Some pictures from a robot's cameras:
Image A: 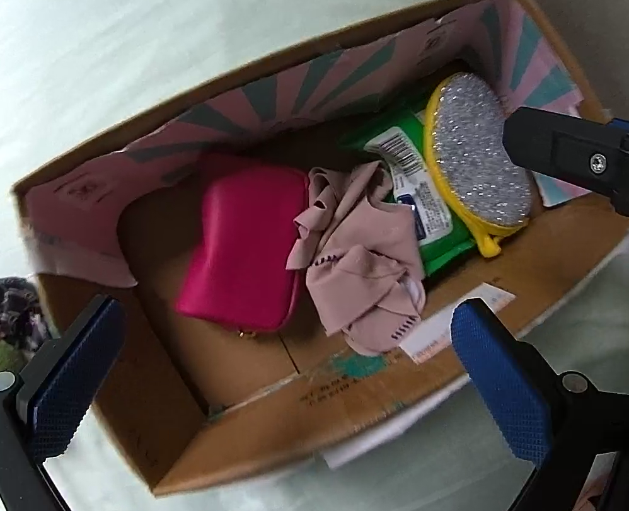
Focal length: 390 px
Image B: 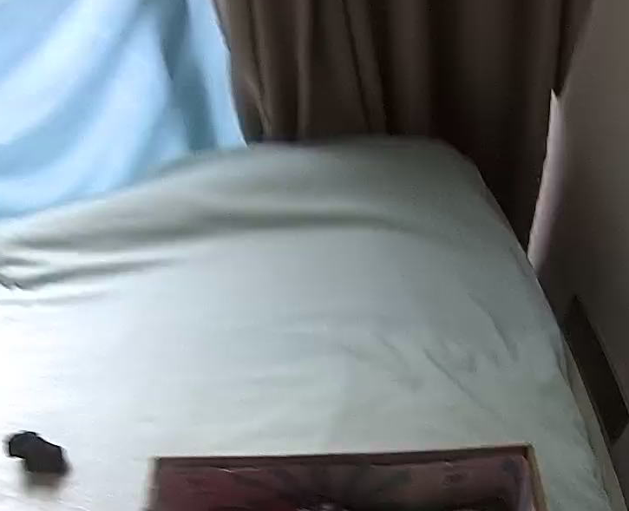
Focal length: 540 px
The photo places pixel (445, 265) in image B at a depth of 652 mm.
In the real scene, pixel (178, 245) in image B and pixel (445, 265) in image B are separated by 366 mm, point to point.
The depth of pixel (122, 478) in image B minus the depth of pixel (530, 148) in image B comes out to -370 mm.
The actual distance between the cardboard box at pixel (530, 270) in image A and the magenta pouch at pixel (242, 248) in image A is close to 162 mm.
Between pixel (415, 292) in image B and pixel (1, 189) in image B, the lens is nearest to pixel (415, 292) in image B.
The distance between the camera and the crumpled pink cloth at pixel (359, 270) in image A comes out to 207 mm.
